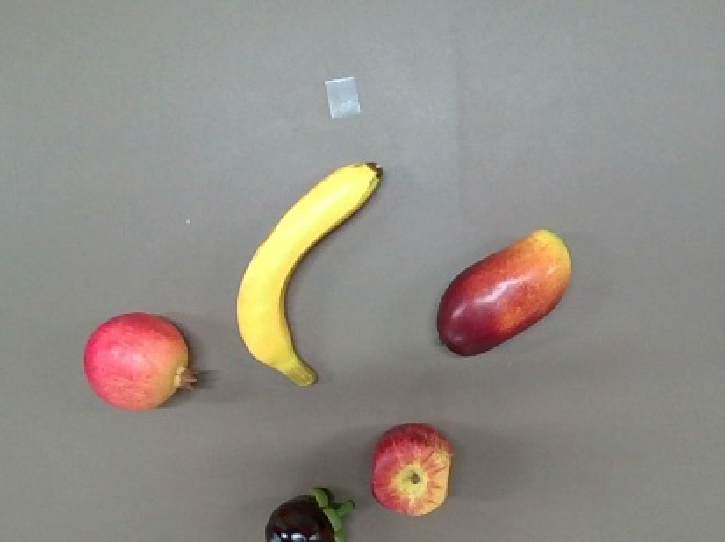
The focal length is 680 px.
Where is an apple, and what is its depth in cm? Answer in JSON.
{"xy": [411, 453], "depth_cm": 52.5}
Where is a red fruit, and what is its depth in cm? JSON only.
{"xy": [134, 362], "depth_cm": 51.5}
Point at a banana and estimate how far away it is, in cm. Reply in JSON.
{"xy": [344, 190], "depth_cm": 52.4}
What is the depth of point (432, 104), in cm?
54.5
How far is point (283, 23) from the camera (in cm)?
53.7
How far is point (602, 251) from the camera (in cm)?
56.0
